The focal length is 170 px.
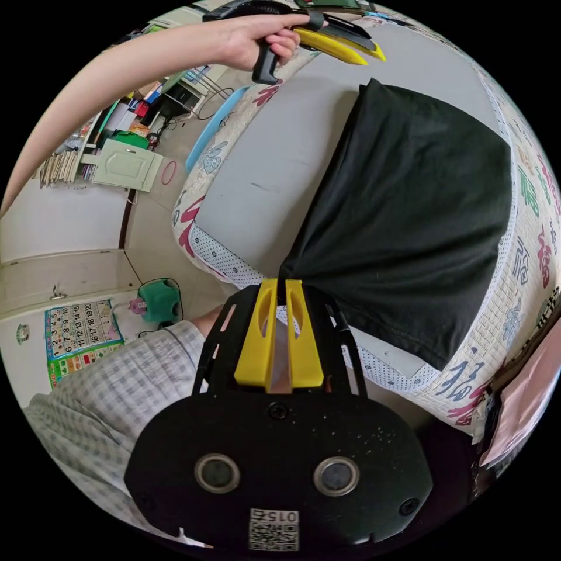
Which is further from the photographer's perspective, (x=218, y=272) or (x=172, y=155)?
(x=172, y=155)

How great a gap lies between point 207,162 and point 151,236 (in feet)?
5.994

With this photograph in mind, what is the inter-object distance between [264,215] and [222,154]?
0.235m

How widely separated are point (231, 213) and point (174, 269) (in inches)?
55.15

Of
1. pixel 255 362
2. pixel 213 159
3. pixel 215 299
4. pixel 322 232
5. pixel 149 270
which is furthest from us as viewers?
pixel 149 270

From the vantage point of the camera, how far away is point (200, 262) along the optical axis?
1.399 feet

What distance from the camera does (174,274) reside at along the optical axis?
4.577 feet

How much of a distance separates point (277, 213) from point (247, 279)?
0.151 metres

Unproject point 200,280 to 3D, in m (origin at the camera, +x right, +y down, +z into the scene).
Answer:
(-0.679, -0.048, 1.254)

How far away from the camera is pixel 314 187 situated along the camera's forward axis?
27.0cm

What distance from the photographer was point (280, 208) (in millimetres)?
298

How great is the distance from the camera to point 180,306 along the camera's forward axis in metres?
1.417

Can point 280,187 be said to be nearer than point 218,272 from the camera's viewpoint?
Yes

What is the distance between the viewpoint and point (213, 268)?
1.336 feet

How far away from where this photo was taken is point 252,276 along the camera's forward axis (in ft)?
1.130

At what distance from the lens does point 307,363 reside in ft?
0.215

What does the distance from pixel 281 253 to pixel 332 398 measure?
0.282 m

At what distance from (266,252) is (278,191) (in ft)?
0.409

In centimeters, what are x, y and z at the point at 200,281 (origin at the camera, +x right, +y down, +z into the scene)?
(-67.2, -3.8, 125.2)

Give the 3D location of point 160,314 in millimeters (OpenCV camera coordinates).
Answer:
(-1153, 259, 1299)

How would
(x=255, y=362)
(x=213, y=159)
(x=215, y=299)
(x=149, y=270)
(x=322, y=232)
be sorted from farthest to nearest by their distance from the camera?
(x=149, y=270)
(x=215, y=299)
(x=213, y=159)
(x=322, y=232)
(x=255, y=362)

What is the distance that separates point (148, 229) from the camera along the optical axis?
1.564 m

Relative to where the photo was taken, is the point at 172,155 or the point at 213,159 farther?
the point at 172,155
